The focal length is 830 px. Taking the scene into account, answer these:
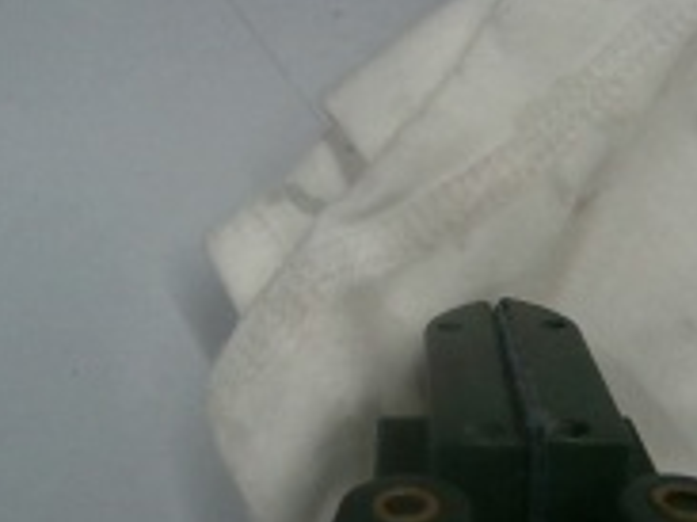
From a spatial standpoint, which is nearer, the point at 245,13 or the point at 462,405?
the point at 462,405

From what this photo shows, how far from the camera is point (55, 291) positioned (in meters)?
0.14

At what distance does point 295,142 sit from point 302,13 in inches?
1.27

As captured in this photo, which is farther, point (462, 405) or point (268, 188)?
point (268, 188)

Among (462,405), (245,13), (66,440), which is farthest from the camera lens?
(245,13)

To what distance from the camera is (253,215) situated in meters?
0.14

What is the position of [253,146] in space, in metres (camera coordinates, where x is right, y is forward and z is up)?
(-0.017, 0.153, 0.020)

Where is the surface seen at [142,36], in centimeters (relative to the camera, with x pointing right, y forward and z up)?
(-4.0, 16.9, 4.4)

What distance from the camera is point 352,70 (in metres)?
0.16

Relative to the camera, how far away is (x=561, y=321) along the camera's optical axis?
3.89 inches

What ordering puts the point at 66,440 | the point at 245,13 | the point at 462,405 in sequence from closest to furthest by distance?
1. the point at 462,405
2. the point at 66,440
3. the point at 245,13

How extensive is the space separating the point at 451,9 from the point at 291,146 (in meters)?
0.04

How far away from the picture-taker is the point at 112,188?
151mm

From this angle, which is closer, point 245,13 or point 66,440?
point 66,440

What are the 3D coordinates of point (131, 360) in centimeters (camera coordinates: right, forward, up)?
(-3.4, 13.4, -1.6)

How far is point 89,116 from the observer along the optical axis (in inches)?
6.30

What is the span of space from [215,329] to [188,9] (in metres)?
0.07

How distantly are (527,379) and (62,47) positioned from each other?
12.4 centimetres

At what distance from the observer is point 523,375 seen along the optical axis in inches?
3.39

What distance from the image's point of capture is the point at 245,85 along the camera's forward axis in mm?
160

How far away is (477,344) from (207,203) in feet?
0.23

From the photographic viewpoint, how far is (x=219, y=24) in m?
0.17
